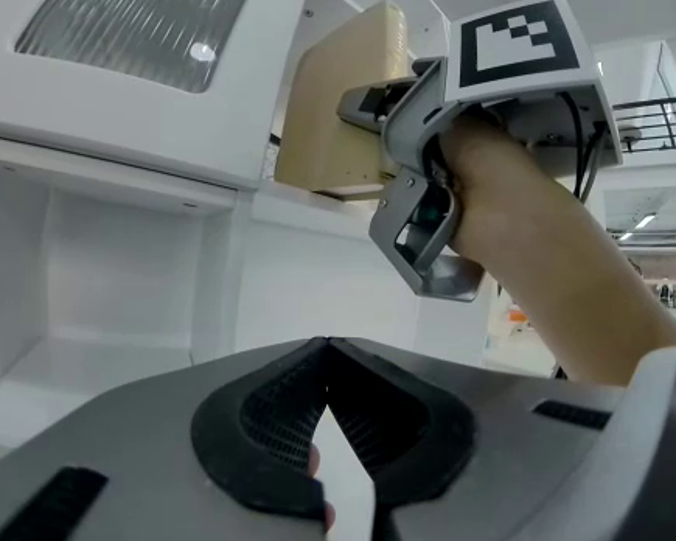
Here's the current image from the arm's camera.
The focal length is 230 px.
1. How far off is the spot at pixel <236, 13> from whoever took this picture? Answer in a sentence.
Looking through the camera, the spot at pixel <236, 13> is about 5 inches away.
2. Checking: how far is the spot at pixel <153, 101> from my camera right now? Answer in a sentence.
Along the camera's viewing axis, the spot at pixel <153, 101> is 4 inches out.
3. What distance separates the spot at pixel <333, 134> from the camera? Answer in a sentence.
From the lens, the spot at pixel <333, 134> is about 8 inches away.
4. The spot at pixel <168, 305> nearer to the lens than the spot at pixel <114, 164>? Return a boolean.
False
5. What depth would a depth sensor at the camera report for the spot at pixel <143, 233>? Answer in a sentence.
The spot at pixel <143, 233> is at a depth of 12 inches.
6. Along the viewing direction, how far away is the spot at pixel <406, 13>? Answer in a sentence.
The scene depth at the spot at pixel <406, 13> is 15 inches.
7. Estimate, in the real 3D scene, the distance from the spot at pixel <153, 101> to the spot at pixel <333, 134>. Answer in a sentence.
Between the spot at pixel <153, 101> and the spot at pixel <333, 134>, the distance is 6 inches.
